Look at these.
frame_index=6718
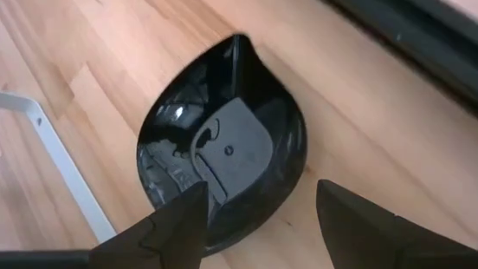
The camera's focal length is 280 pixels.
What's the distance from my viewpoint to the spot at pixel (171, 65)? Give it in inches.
7.0
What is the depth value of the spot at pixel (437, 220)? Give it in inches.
4.3
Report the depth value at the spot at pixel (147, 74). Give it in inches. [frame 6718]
7.3
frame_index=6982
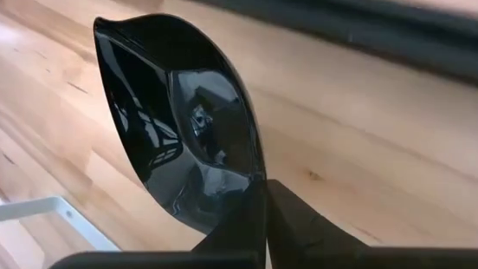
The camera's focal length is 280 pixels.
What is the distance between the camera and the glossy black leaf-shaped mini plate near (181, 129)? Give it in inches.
5.1
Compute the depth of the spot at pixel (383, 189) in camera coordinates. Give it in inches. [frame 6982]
5.0
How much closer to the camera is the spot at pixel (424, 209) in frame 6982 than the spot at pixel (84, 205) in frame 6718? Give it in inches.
2.9
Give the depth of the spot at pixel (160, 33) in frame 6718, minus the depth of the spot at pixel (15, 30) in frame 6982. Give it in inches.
-4.1
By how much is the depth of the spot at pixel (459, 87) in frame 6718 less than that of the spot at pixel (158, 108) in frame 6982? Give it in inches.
1.1
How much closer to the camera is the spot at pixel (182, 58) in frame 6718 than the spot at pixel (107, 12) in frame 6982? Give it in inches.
1.8
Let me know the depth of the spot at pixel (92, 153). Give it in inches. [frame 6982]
9.0
